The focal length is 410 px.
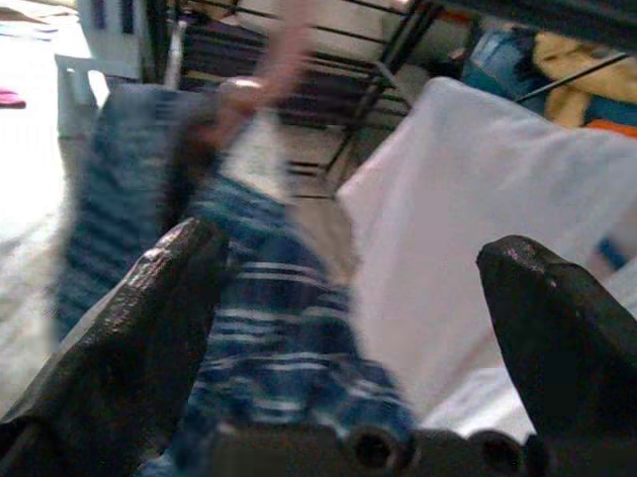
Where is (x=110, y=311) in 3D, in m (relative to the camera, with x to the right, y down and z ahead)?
(-0.032, 0.011, 0.064)

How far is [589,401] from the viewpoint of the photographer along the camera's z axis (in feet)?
0.221

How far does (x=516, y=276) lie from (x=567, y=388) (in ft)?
0.077

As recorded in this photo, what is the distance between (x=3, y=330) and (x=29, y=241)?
23.2 centimetres

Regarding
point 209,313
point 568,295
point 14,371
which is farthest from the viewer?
point 14,371

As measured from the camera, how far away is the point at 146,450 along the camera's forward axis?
7.0cm

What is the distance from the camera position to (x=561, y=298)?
0.238ft

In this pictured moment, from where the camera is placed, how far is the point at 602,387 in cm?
6.5

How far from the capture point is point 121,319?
6.2 centimetres

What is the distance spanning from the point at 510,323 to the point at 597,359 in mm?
26

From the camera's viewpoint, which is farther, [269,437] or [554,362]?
[554,362]

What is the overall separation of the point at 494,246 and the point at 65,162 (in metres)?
1.310

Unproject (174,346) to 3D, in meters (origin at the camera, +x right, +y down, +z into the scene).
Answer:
(-0.025, 0.019, 0.073)

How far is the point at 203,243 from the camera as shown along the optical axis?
8.7 centimetres

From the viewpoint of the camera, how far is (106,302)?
0.067 meters

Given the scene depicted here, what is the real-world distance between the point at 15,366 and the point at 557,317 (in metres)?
0.924

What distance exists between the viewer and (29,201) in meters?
1.012

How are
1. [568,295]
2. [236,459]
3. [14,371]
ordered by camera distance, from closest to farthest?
[236,459]
[568,295]
[14,371]

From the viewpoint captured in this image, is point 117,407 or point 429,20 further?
point 429,20

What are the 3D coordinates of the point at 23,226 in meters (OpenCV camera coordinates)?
(-0.688, -0.027, 0.955)

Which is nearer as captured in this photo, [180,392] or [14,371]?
[180,392]

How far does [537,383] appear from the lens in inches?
3.19
